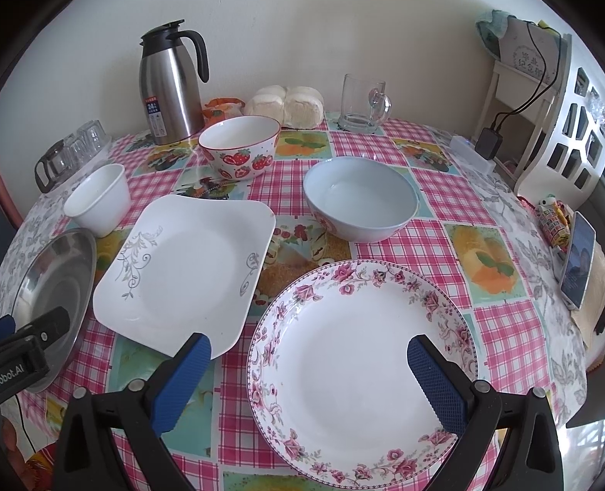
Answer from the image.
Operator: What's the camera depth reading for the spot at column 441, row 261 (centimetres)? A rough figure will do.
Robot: It's about 23 cm away.
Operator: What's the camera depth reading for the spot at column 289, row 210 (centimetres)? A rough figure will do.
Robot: It's about 27 cm away.
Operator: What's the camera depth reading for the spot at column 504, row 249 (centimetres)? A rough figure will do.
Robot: It's about 25 cm away.
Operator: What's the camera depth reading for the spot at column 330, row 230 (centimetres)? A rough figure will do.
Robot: It's about 21 cm away.
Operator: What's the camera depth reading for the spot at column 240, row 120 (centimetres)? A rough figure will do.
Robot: It's about 32 cm away.
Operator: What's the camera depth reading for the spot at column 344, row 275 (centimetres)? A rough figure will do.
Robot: It's about 19 cm away.
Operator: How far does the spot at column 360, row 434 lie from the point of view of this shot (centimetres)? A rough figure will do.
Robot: Its depth is about 13 cm.
